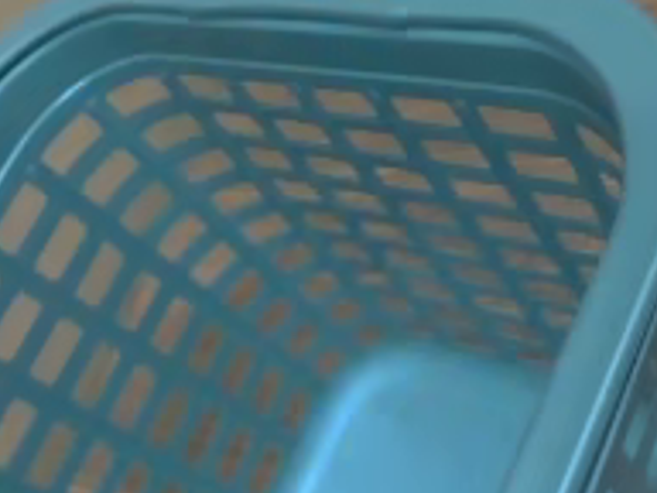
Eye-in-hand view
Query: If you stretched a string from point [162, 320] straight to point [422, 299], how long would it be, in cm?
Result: ~11.7 cm.
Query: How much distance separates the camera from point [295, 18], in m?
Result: ~0.357 m.
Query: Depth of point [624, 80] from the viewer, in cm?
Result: ~26.3 cm.
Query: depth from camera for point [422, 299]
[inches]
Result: ~20.2 in.
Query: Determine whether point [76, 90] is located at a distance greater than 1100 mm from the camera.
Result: No.
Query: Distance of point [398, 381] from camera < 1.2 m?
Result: Yes.
